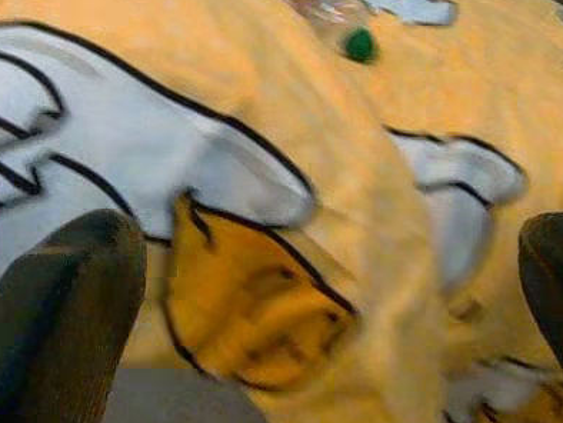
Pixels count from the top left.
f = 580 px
The camera sees the point at <303, 26> at a depth of 44.6 cm.
Measured point to point, the point at <305, 110> and the point at <33, 287> are 32.3 cm apart.
From the camera's viewpoint, the closer of the point at <535, 270> and the point at <33, 287> is the point at <33, 287>.
Comparing the point at <20, 87> with the point at <225, 369>, the object at greater depth is the point at <225, 369>.
